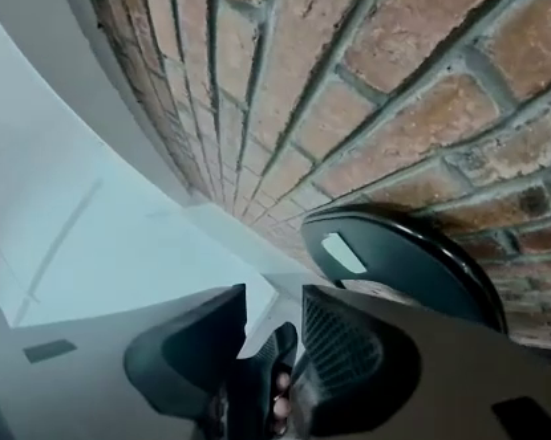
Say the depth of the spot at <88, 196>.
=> roughly 1122 mm
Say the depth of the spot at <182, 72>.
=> roughly 210 mm
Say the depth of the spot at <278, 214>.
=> roughly 550 mm
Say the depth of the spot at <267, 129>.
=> roughly 229 mm
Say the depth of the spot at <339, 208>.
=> roughly 266 mm
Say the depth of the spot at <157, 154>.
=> roughly 585 mm
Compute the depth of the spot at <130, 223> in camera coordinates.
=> roughly 1166 mm
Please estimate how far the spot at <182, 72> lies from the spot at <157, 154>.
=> roughly 462 mm
